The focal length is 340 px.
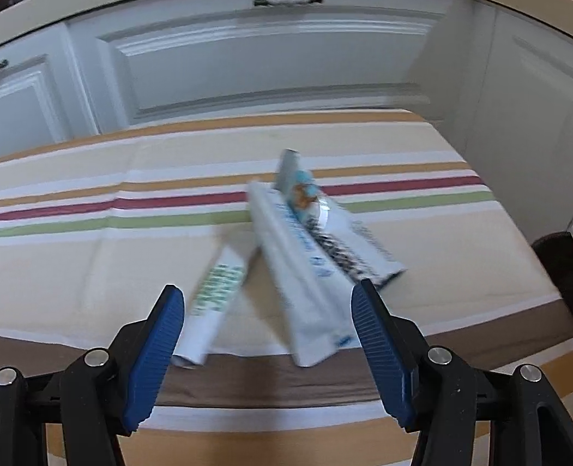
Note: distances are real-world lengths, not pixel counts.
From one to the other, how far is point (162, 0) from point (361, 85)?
1.371ft

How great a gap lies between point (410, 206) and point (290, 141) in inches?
4.73

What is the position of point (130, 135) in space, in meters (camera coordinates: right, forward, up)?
(-0.158, 0.302, 0.097)

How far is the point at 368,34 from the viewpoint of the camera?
21.33 inches

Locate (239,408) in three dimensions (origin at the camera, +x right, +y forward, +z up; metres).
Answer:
(-0.020, 0.135, -0.080)

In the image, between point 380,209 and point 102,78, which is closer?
point 380,209

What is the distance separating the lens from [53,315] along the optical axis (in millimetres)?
162

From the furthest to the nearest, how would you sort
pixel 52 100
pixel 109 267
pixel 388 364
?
pixel 52 100, pixel 109 267, pixel 388 364

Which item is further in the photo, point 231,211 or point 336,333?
point 231,211

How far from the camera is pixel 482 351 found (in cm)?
14.7

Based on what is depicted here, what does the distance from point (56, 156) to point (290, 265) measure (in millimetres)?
284

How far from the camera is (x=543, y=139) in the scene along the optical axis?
0.46m

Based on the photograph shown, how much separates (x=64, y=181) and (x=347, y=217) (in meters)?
0.25

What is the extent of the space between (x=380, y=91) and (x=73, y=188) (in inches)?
24.08

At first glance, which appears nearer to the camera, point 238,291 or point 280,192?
point 238,291

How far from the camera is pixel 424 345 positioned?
0.08 m

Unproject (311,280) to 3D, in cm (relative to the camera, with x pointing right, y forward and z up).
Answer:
(1.2, 15.5, -2.2)

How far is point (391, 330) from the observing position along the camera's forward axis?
9.0 cm

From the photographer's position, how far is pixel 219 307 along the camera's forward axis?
0.533 feet

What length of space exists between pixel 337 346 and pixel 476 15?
743mm

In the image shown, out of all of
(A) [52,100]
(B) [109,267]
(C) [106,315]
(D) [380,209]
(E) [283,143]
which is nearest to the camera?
(C) [106,315]

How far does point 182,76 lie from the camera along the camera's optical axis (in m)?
0.54

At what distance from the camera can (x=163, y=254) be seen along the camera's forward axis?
19.8cm
